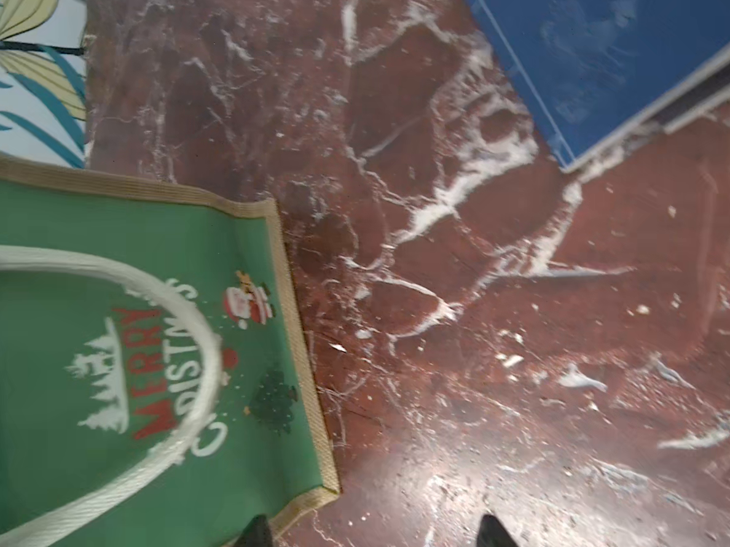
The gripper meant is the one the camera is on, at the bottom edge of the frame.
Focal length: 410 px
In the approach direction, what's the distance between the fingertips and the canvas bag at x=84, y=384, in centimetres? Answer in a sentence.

Depth-wise, along the approach, the canvas bag at x=84, y=384 lies in front of the fingers by 12.2 centimetres.

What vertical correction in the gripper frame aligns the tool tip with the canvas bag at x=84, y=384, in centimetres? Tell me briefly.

Go 5.4 centimetres down.

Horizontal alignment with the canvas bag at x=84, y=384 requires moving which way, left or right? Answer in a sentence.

Horizontally, the canvas bag at x=84, y=384 is offset from the gripper to the left.

